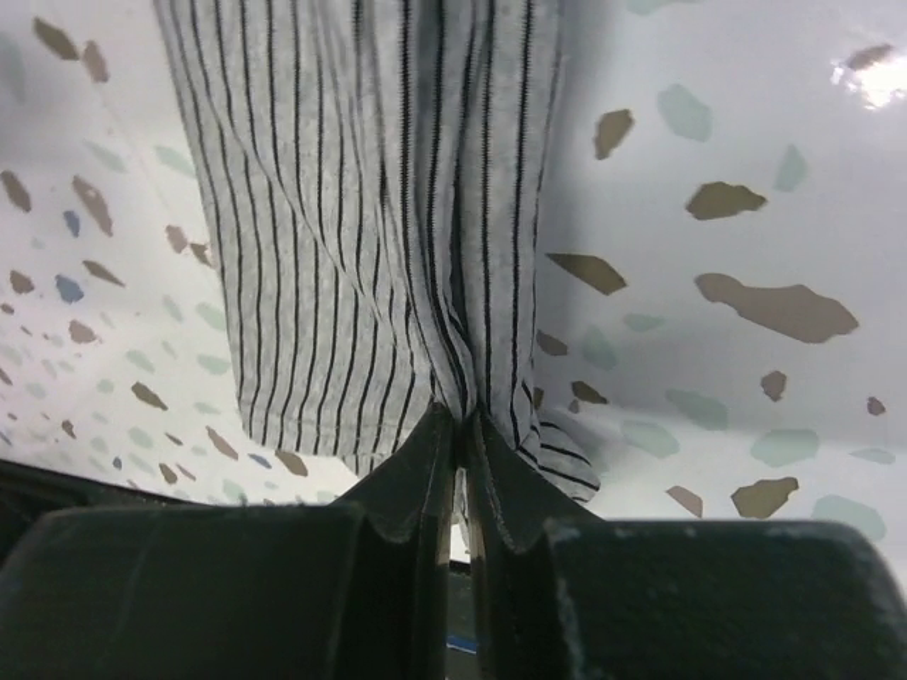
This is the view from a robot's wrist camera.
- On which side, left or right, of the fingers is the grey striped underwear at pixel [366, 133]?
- left
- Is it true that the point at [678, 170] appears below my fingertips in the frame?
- no
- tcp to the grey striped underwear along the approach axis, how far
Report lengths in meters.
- 0.026 metres
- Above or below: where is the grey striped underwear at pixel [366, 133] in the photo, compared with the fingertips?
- above
